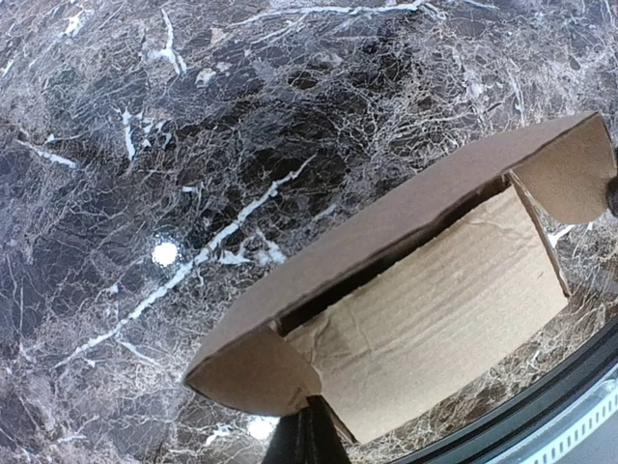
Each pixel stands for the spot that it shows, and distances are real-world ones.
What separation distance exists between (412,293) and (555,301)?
0.069m

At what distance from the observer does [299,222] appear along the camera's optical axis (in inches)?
8.48

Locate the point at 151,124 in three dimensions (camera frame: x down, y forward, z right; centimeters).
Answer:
(-7.9, 21.4, -10.8)

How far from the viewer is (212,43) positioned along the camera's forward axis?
0.213m

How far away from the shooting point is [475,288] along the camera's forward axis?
0.376ft

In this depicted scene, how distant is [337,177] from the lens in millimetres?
214

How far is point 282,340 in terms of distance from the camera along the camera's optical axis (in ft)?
0.380

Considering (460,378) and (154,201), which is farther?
(154,201)

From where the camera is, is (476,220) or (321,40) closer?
(476,220)

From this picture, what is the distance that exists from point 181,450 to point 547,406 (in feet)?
1.074

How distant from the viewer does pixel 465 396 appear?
0.713 ft

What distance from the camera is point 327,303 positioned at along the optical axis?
0.121 m

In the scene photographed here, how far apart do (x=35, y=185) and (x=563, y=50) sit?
1.608 ft

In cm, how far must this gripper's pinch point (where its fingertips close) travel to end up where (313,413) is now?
1.6

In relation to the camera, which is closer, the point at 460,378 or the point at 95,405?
the point at 460,378

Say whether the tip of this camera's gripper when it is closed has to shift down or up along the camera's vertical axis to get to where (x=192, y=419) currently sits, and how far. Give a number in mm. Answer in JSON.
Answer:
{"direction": "down", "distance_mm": 89}

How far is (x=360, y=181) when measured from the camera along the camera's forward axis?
21.4 centimetres

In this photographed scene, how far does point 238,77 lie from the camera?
8.39 inches

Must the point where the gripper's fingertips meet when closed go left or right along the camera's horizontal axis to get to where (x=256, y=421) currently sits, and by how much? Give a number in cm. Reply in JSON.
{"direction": "left", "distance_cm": 3.6}

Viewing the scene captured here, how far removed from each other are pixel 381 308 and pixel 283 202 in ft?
0.384

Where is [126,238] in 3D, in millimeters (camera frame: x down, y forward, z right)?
(4, 216, -125)

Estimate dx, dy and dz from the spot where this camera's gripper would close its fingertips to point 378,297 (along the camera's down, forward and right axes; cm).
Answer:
(-3.1, 2.4, 2.6)

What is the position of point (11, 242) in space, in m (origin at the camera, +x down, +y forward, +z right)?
(0.008, 0.218, -0.259)

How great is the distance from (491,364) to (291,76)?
209mm

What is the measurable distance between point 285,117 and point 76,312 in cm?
22.0
